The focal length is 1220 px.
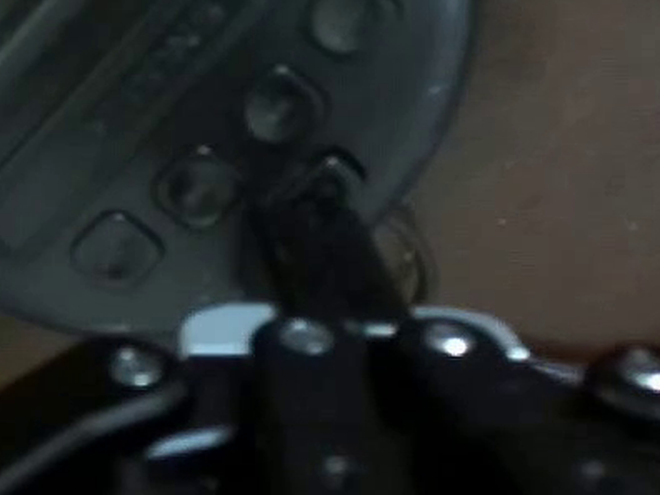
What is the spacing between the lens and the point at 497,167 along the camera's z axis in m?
0.217

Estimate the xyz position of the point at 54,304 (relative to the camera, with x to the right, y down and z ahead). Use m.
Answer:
(-0.042, 0.009, 0.183)

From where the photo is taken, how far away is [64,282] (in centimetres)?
18.1

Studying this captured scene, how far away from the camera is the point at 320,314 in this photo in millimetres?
138

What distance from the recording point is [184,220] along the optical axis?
17.9 cm

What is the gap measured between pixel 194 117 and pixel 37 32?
0.99 inches

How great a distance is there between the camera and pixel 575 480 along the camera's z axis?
104mm

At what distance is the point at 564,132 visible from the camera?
0.215 metres

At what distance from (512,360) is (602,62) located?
0.304 ft

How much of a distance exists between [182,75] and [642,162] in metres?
0.088

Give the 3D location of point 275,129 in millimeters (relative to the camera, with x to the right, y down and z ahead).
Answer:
(-8, -17, 174)

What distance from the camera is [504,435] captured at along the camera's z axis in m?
0.109

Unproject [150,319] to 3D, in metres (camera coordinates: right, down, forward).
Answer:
(-0.027, 0.011, 0.188)

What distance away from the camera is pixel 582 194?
0.221 metres

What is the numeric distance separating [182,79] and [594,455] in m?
0.083

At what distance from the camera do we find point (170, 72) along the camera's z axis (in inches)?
6.60

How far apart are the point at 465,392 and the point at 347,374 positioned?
0.037ft
